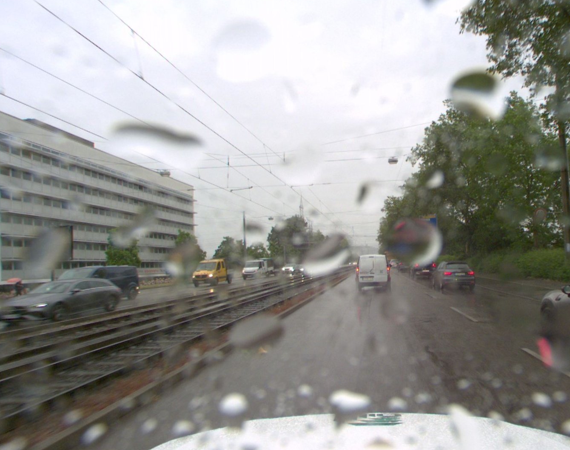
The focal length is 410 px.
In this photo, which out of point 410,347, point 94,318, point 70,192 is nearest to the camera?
point 410,347

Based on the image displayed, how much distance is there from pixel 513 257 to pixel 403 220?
47209 millimetres

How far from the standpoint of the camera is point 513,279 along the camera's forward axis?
21.7m

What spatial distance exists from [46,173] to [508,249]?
73375 mm

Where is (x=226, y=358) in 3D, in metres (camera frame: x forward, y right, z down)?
(6.82, -0.89, 2.14)

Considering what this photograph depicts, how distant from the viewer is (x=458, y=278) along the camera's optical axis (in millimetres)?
18184

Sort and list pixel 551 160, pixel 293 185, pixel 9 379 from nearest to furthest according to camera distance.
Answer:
pixel 9 379 < pixel 293 185 < pixel 551 160

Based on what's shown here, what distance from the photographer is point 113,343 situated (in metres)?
10.2

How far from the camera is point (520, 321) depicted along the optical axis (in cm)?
875

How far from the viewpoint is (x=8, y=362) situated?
8.93 meters

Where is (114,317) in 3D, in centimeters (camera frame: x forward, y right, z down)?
(1627, -598, 338)

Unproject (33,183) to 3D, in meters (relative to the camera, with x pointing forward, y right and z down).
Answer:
(74.03, -37.97, -6.05)

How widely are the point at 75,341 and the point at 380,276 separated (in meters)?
12.4

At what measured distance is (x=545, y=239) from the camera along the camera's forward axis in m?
27.4

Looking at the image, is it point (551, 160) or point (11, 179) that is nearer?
point (551, 160)

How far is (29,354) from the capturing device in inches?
367

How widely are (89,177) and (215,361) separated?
86828 millimetres

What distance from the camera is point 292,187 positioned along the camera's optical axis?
73.3 ft

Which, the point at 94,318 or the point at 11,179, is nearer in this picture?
the point at 94,318

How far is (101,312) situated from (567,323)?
1657cm

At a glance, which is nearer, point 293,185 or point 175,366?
point 175,366

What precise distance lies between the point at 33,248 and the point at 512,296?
7436cm

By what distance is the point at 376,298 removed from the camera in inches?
740
